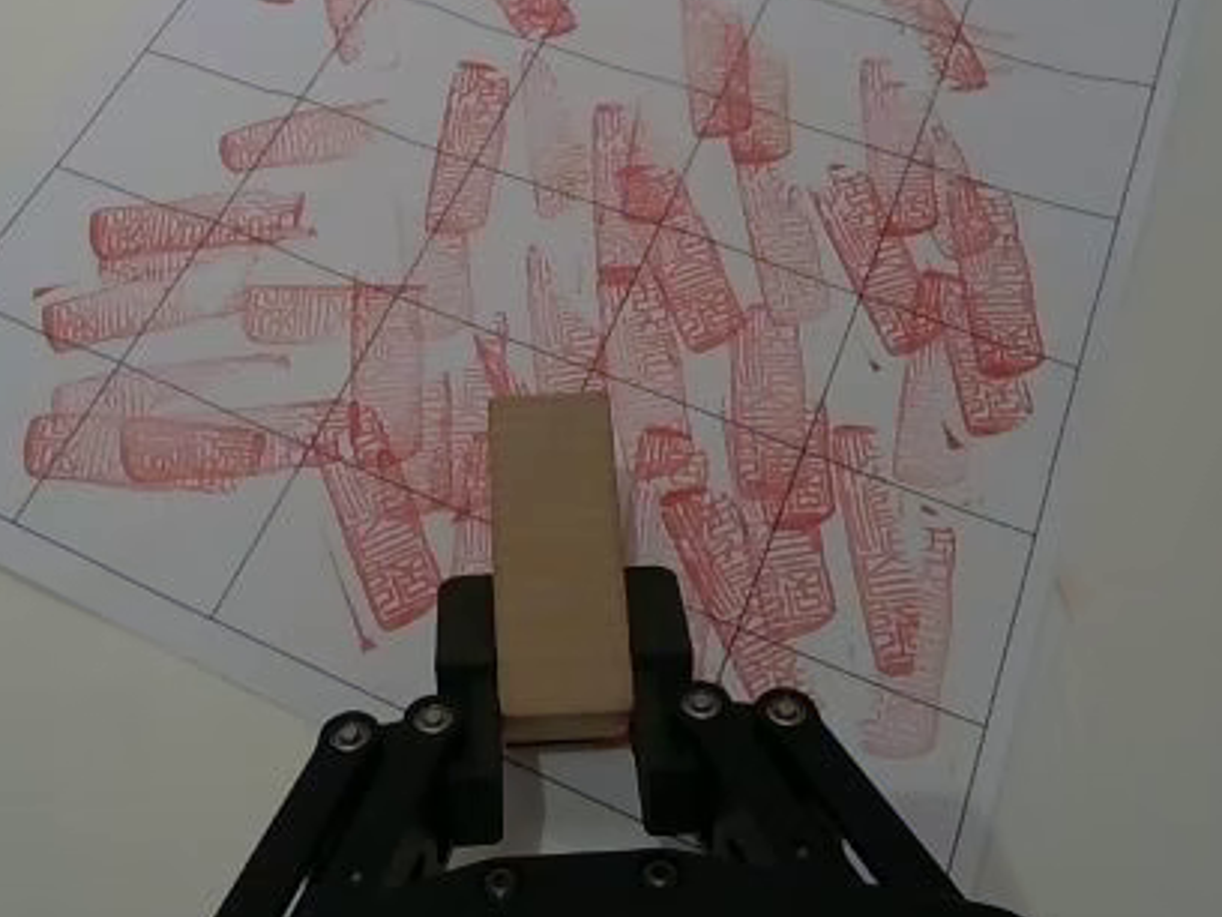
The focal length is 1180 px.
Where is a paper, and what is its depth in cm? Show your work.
Pixel: (684, 43)
Endpoints: (112, 67), (1100, 314)
Apparent size = sqrt((1100 - 112)^2 + (314 - 67)^2) = 1018 px
Physical size: about 18.5 cm
Distance from the camera = focal length * physical size / apparent size = 1180 * 18.5 / 1018 = 21.4 cm
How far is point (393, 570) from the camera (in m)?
0.18
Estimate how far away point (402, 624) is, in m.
0.18
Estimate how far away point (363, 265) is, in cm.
20.5
